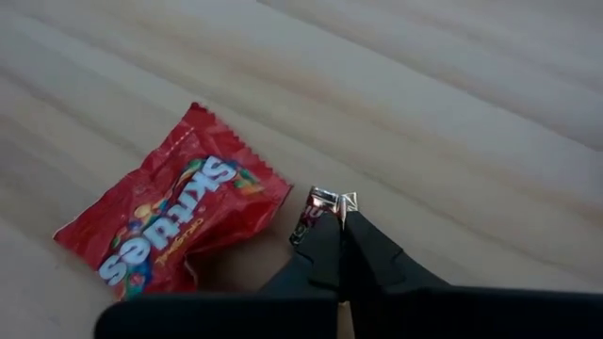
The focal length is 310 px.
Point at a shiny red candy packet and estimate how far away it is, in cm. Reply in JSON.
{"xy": [193, 202], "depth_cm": 11.0}
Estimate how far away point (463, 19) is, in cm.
14.3
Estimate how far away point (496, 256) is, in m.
0.12
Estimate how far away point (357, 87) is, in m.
0.14
